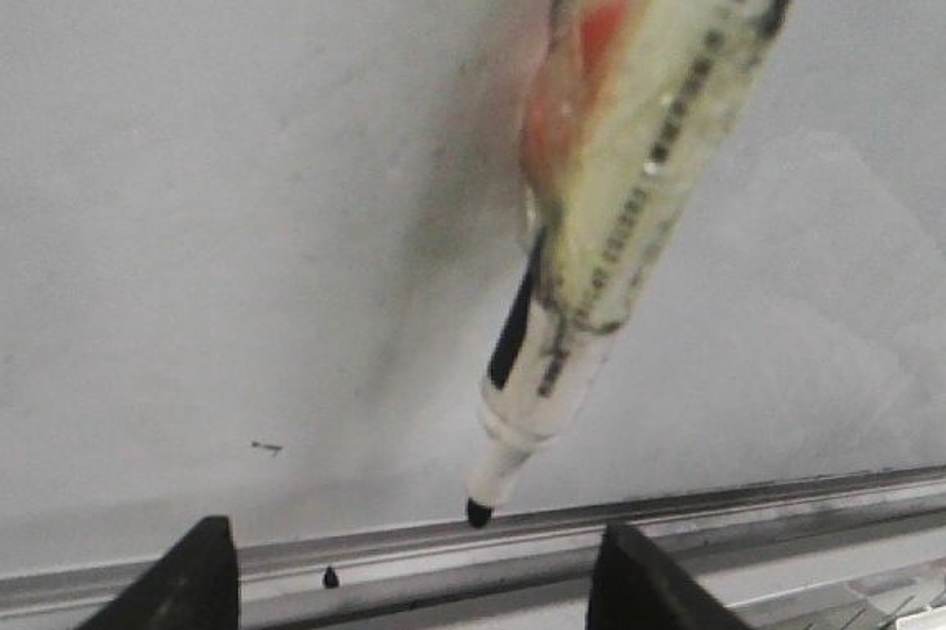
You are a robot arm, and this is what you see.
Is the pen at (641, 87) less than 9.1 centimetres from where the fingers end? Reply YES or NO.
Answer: YES.
